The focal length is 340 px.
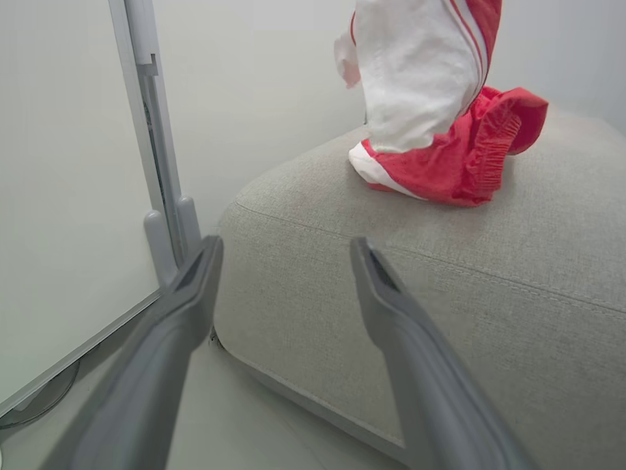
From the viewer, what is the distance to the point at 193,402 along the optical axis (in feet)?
1.758

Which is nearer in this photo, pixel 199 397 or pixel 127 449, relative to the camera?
pixel 127 449

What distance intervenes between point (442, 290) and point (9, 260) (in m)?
0.519

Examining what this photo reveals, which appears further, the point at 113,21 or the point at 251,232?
the point at 113,21

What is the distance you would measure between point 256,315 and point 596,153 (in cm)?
48.2

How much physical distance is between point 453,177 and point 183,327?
29.3 centimetres

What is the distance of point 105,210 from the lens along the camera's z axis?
51.5cm

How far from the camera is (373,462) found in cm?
46.7

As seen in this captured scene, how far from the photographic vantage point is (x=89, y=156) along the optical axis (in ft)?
1.537

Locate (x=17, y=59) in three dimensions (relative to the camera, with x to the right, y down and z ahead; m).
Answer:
(-0.353, -0.210, 0.361)

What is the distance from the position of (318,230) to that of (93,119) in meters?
0.384

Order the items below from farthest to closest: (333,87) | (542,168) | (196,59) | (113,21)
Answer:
1. (333,87)
2. (196,59)
3. (113,21)
4. (542,168)

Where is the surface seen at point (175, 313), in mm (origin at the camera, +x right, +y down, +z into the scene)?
(-32, 18, 76)

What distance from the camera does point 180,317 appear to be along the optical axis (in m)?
0.076

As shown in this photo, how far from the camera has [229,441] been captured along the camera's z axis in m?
0.485

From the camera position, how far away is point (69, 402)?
525 mm

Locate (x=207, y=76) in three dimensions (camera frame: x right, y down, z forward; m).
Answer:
(-0.208, -0.314, 0.634)

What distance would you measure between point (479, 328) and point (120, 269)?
0.550 m

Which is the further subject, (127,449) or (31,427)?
(31,427)

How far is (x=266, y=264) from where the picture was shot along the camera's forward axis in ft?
1.223

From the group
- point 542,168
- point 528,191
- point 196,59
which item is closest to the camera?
point 528,191

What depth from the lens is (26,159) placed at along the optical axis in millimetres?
398

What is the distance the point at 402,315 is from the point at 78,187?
54.5cm
